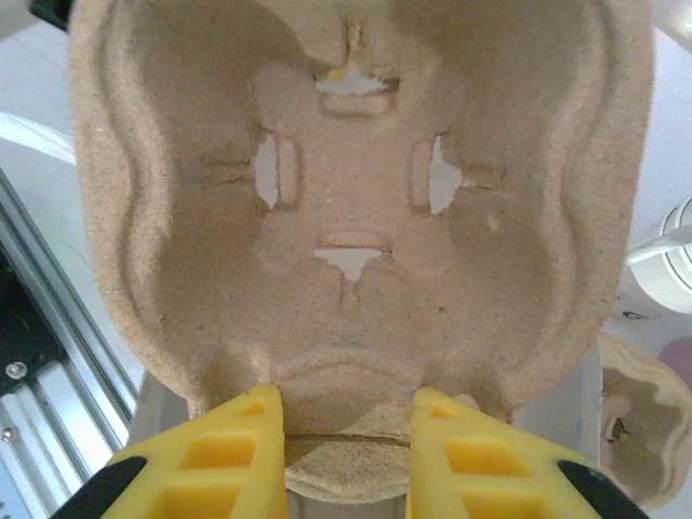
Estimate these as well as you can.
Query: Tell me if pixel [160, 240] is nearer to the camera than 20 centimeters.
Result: Yes
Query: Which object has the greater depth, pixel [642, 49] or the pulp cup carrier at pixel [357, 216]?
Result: In terms of distance to the camera, between pixel [642, 49] and the pulp cup carrier at pixel [357, 216] the larger belongs to the pulp cup carrier at pixel [357, 216].
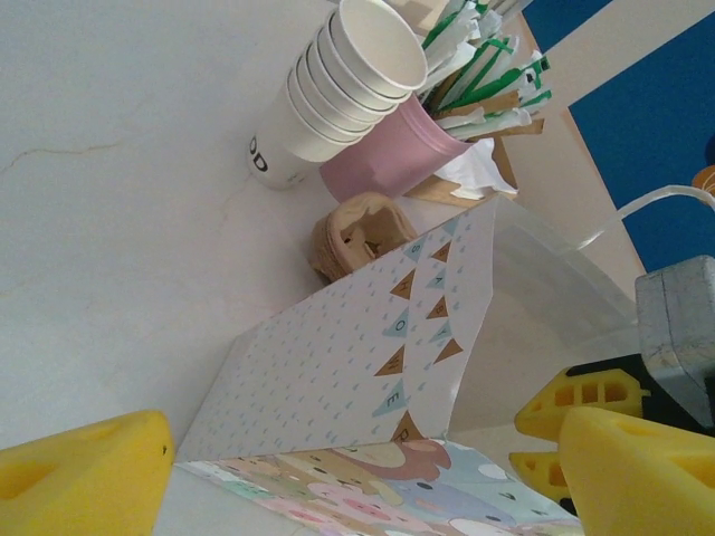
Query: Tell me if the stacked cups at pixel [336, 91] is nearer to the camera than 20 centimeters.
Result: No
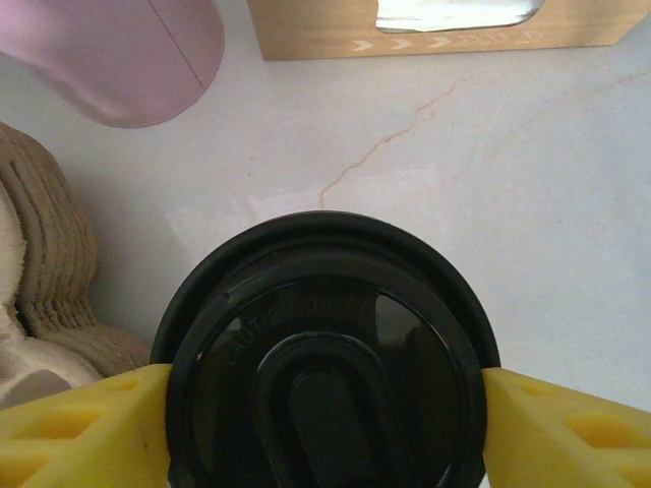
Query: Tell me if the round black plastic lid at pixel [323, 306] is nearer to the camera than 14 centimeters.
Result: Yes
